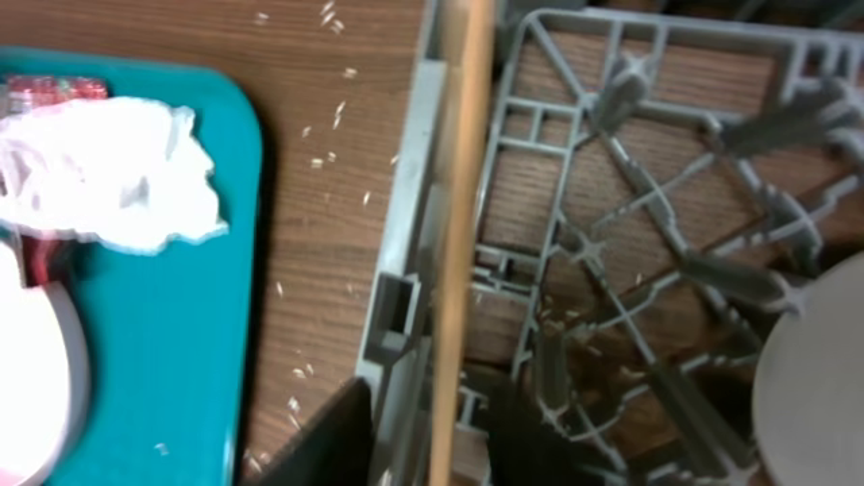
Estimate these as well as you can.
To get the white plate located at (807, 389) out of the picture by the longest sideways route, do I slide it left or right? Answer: left
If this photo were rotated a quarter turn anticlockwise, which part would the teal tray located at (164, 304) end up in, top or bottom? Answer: bottom
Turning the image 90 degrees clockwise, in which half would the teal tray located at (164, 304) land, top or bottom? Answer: top
